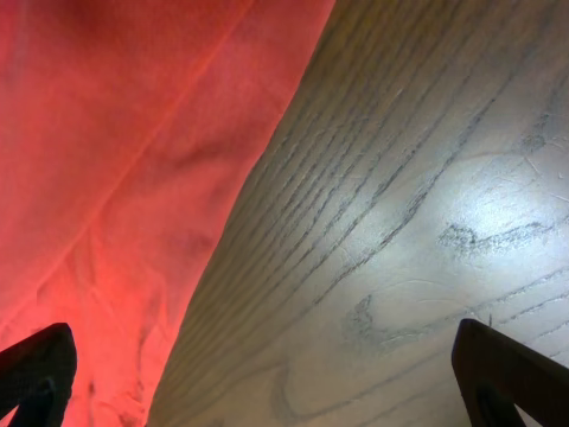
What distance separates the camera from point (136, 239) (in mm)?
205

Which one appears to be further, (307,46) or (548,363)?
(307,46)

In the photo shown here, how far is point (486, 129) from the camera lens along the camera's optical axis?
0.506ft

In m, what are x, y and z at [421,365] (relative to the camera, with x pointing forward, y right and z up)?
(0.223, 0.077, -0.086)

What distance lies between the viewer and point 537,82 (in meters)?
0.144

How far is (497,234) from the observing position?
176mm

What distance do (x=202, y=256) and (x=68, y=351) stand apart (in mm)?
114

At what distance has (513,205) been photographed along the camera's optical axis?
6.62 inches

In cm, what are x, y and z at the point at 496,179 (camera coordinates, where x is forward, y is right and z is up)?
(16.4, 8.7, 1.4)

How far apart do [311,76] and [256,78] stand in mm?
22

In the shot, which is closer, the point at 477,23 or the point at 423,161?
the point at 477,23

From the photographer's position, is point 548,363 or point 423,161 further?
point 423,161

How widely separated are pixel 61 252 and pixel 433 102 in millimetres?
208

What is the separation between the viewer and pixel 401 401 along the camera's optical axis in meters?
0.240

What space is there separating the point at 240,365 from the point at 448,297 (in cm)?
13.3

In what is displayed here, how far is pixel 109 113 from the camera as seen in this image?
0.561 feet

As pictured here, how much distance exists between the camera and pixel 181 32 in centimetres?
15.0

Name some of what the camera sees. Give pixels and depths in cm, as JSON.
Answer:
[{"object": "red fabric", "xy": [63, 154], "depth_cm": 18.5}]
